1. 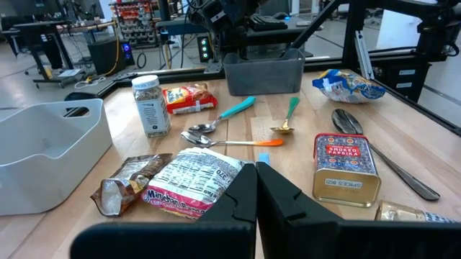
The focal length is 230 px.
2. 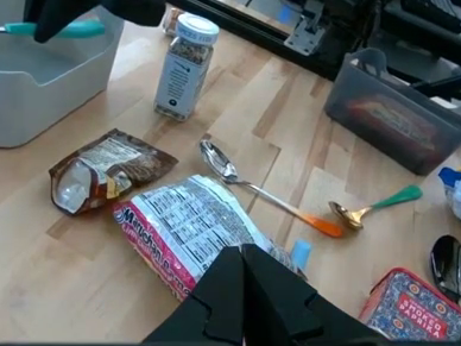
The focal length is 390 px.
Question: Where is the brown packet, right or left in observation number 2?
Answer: Left.

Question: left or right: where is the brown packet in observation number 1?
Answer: Left.

